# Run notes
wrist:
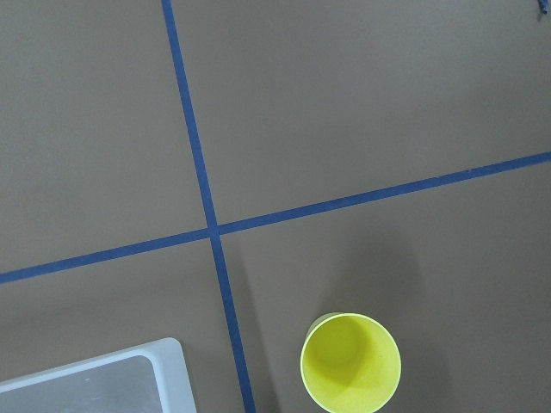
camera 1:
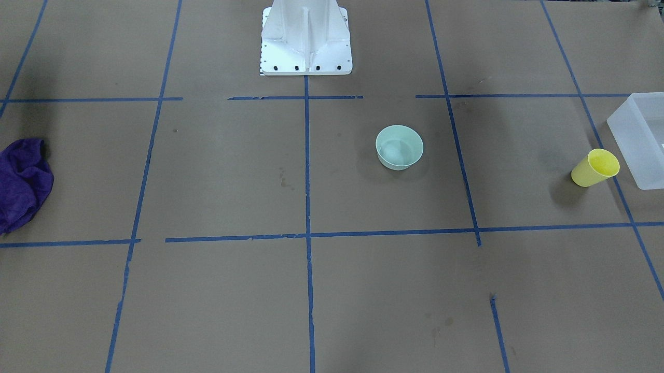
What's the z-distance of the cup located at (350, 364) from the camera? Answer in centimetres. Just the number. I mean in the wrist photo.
37.9

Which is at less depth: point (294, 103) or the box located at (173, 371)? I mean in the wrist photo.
box located at (173, 371)

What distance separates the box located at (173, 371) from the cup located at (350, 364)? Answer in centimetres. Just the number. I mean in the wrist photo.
16.4

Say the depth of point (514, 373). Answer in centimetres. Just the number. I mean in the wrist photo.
38.2

